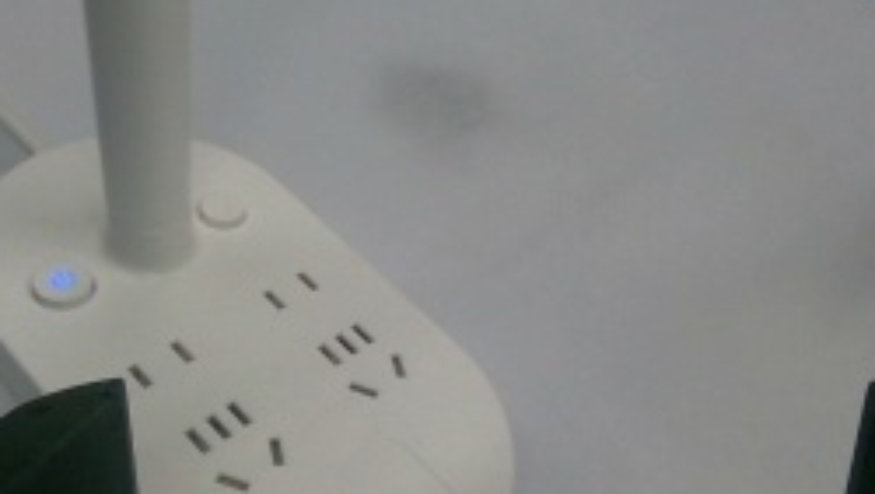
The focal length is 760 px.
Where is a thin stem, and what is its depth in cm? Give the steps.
Position in the image: (138, 96)
Opposite edges: (97, 104), (188, 101)
Apparent size = sqrt((188 - 97)**2 + (104 - 101)**2) = 91 px
True size ~ 2.1 cm
Distance = focal length * true size / apparent size = 760 * 2.1 / 91 = 17.5 cm
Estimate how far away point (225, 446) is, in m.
0.188
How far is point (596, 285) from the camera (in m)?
0.297
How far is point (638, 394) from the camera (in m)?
0.269
